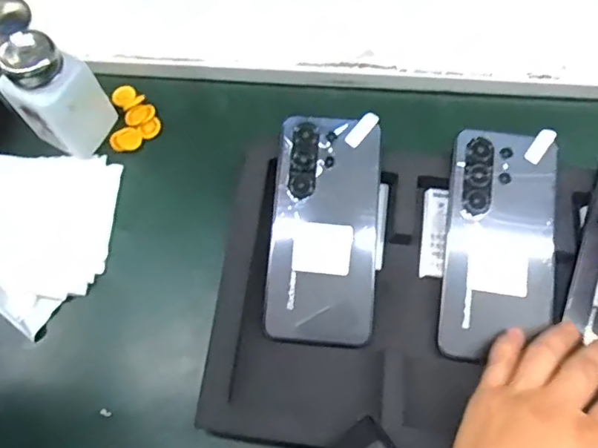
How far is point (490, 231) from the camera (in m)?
0.38
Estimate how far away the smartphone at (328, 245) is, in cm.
39.8
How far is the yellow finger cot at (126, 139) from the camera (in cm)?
45.6
